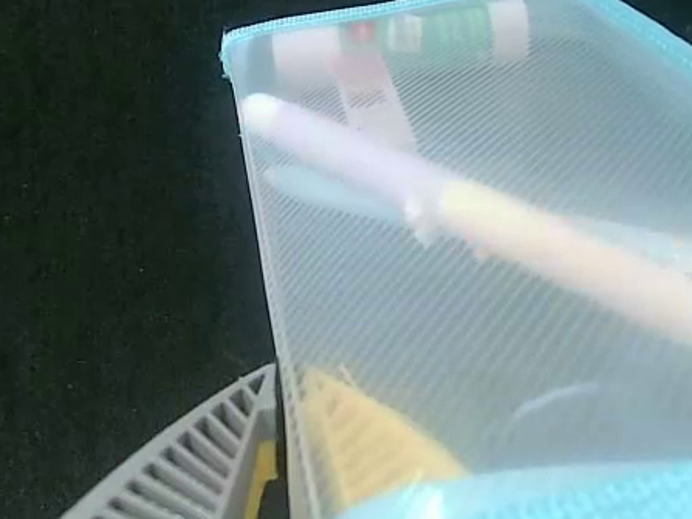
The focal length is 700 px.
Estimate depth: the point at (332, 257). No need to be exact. About 20 centimeters from the camera.
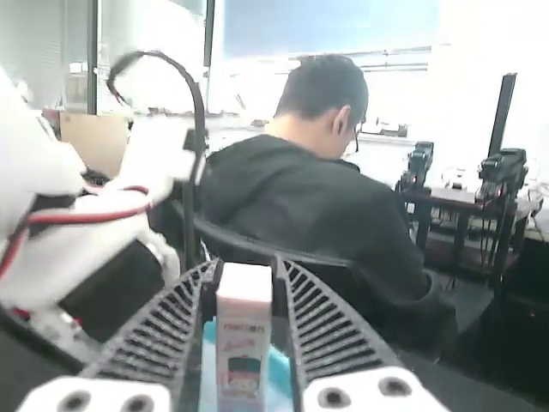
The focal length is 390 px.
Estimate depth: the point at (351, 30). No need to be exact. About 264 centimeters from the camera.
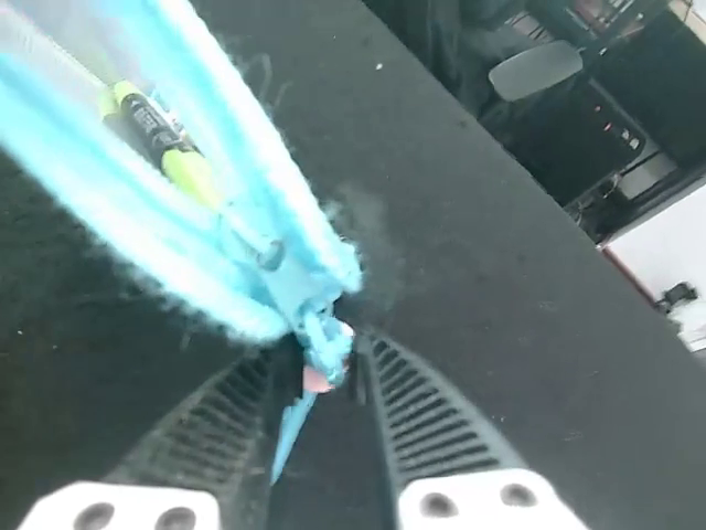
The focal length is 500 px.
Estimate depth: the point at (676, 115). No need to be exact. About 122 centimeters from the camera.
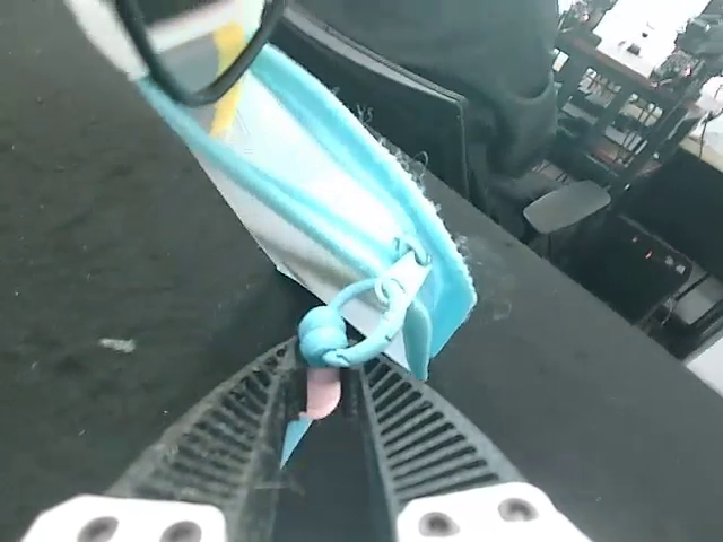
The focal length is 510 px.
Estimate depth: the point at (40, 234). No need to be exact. About 29 centimeters from the camera.
